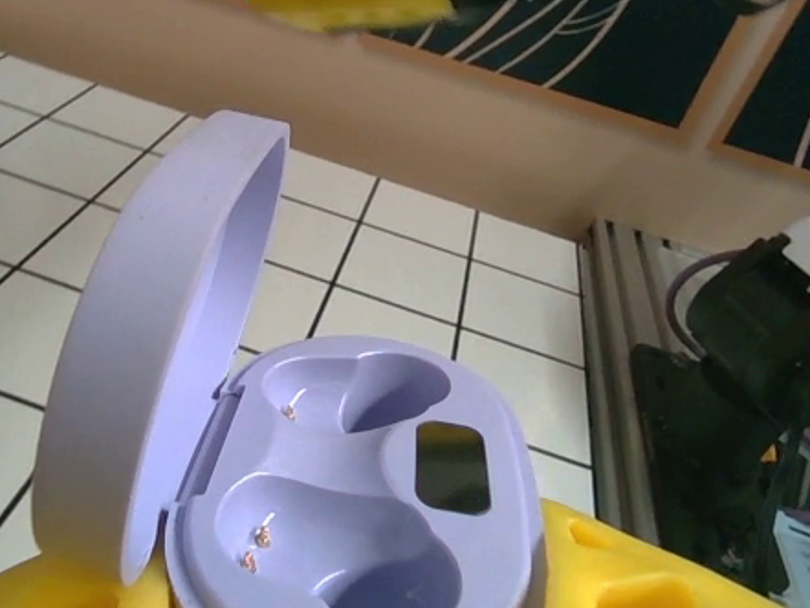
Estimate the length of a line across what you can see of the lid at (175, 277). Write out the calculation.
Real span: about 4.7 cm
Edge pixels: (67, 557), (238, 115)
Span in pixels = sqrt((238 - 67)^2 + (557 - 115)^2) = 474 px
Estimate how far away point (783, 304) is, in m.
0.392
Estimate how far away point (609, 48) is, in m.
0.660
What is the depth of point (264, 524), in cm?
7.9
